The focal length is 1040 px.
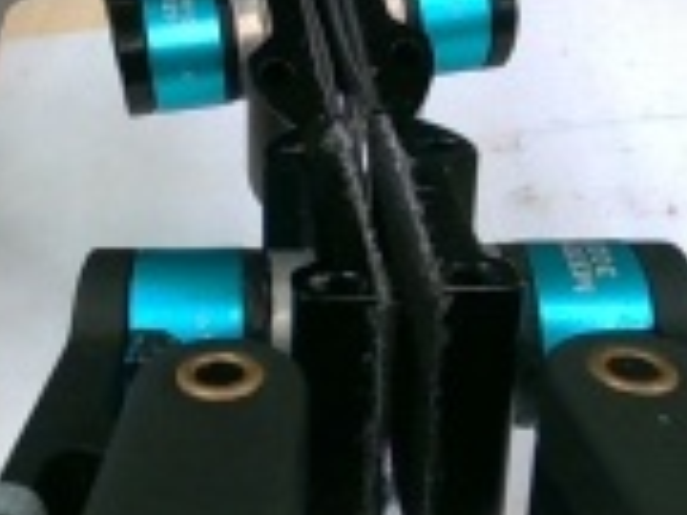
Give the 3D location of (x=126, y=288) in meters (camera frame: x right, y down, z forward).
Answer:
(-0.019, 0.003, 0.091)

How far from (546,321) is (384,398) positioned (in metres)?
0.01

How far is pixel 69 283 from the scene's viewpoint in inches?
15.93

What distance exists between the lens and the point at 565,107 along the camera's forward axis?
1.556 feet

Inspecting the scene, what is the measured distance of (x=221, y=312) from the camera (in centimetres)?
9.0

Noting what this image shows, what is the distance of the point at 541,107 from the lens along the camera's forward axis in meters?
0.47

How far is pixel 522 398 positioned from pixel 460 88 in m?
0.41

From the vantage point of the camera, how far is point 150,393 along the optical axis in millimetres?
70

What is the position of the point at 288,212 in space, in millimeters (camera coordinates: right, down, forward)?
(-6, -5, 104)

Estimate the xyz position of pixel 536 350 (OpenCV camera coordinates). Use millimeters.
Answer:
(16, 8, 89)

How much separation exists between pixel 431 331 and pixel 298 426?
20 mm

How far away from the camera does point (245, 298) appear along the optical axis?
0.300 feet

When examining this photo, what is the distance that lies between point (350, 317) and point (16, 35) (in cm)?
52.6

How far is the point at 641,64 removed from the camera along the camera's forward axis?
0.50 m

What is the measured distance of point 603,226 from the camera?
0.41 m

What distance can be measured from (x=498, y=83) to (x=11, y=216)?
231 mm

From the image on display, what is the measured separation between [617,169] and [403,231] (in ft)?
1.19

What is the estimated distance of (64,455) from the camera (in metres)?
0.08
